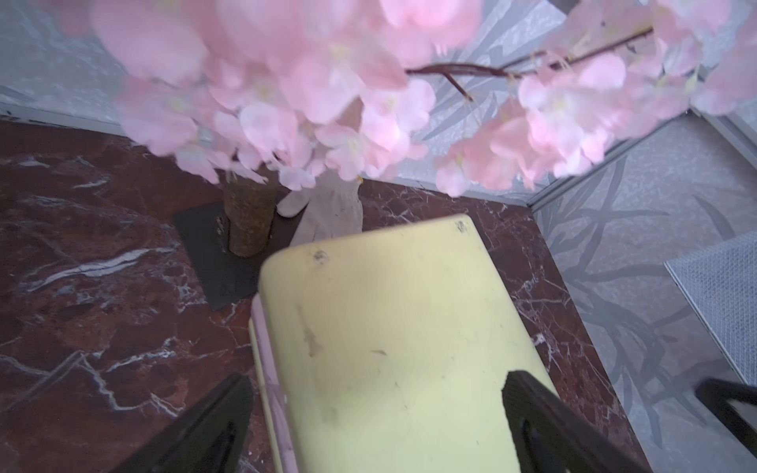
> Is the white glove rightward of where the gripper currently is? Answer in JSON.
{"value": false}
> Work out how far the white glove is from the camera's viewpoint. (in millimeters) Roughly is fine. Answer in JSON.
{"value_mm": 463}
